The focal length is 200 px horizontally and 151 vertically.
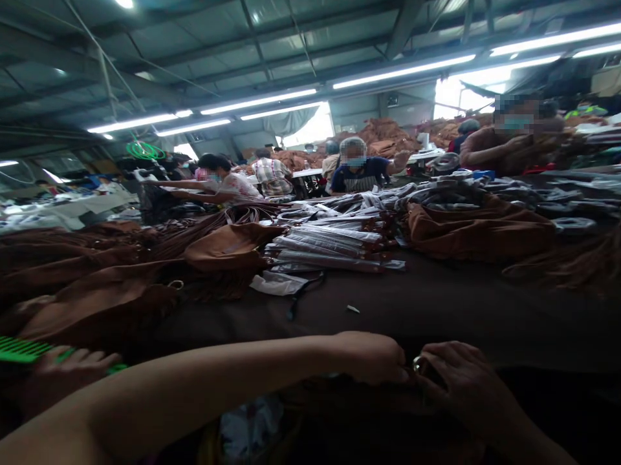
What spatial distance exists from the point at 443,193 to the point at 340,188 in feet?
3.125

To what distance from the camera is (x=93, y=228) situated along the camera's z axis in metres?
0.947

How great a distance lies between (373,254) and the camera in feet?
1.750

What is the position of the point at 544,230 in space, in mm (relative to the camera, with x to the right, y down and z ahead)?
(567, -5, 435)

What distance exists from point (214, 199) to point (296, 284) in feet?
4.936

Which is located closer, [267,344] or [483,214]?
[267,344]

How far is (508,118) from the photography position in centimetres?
109.9

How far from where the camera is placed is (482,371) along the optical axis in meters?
0.239

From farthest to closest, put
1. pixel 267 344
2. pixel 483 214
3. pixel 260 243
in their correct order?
pixel 260 243 → pixel 483 214 → pixel 267 344

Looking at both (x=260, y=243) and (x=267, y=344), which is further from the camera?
(x=260, y=243)

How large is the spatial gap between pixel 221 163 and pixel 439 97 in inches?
353.99

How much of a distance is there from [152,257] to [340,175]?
50.71 inches

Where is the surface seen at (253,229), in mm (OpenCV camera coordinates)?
(-222, -14, 826)

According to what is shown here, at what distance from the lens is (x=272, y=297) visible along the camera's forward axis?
0.513m

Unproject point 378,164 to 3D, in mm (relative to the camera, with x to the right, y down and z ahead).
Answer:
(494, -648, 1404)

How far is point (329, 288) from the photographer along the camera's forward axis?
0.479m

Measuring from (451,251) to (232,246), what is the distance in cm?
67.4

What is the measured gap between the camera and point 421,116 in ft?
23.238

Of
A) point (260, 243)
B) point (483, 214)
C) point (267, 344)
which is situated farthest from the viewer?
point (260, 243)

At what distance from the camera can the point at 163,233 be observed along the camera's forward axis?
114.3 cm

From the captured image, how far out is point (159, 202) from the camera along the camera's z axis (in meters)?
1.811

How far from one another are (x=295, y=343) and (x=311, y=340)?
0.020 m
